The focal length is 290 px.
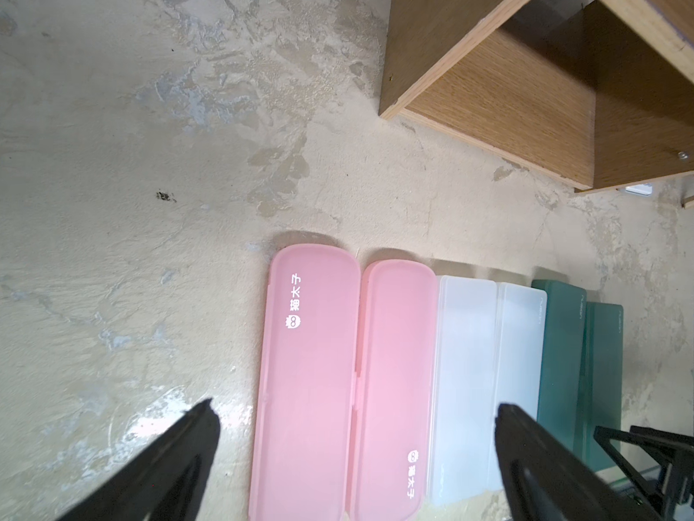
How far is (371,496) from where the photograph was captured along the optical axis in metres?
0.248

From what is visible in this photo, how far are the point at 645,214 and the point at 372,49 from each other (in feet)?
1.711

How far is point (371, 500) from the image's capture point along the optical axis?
248 mm

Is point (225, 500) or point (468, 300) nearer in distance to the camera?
point (225, 500)

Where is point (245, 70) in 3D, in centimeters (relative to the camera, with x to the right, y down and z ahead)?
(-7.9, -14.1, 23.2)

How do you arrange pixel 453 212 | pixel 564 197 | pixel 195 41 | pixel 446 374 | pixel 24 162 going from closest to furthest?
pixel 24 162 → pixel 195 41 → pixel 446 374 → pixel 453 212 → pixel 564 197

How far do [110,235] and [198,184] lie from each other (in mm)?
63

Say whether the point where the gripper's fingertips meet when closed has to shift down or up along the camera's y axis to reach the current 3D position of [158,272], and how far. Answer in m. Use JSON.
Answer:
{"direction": "up", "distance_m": 0.041}

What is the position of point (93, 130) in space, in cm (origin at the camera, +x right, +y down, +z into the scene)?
(-16.5, -8.0, 19.8)

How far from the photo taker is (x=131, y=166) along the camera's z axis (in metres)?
0.205

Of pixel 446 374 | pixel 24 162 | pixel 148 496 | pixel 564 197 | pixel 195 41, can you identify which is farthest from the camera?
pixel 564 197

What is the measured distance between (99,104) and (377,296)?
0.769 ft

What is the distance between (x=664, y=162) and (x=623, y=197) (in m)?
0.158

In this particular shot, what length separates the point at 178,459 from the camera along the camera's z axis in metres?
0.076

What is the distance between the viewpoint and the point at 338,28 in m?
0.261

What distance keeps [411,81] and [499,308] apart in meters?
0.232

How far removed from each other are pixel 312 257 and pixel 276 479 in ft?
0.506

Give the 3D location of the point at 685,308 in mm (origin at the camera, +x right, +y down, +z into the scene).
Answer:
(629, 82, 507)

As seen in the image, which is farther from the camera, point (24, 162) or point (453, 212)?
point (453, 212)

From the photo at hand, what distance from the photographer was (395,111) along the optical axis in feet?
0.853

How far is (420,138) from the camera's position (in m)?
0.292

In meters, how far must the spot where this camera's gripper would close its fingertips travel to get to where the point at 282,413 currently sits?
0.146

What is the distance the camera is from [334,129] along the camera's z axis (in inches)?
10.17

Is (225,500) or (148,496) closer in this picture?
(148,496)

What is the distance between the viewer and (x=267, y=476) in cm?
21.6

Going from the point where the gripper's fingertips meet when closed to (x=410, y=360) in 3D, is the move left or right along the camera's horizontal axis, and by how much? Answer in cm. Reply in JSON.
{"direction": "right", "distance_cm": 5.4}

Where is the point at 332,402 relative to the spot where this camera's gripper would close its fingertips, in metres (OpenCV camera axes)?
(-0.016, 0.057, 0.140)
